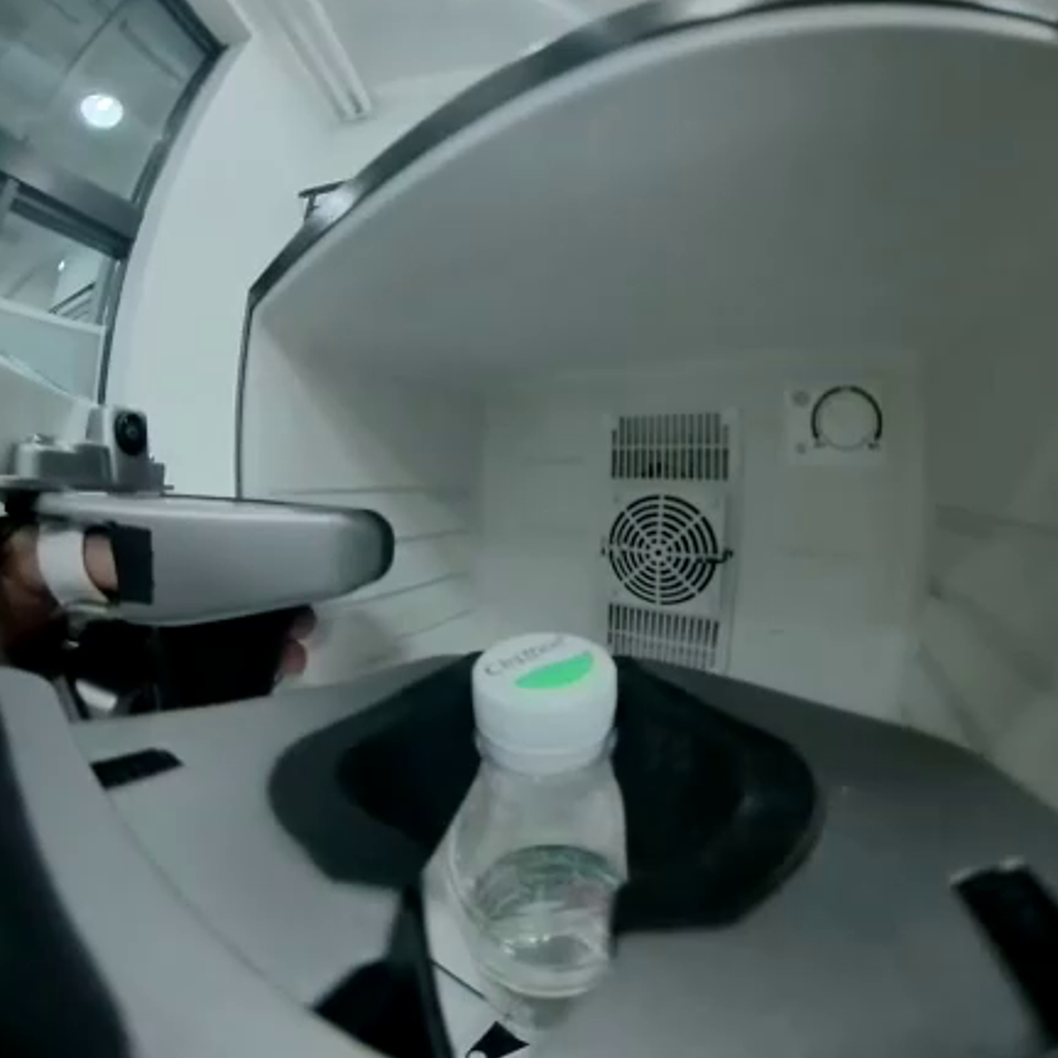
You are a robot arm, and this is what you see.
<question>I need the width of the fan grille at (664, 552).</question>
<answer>around 3.2 inches</answer>
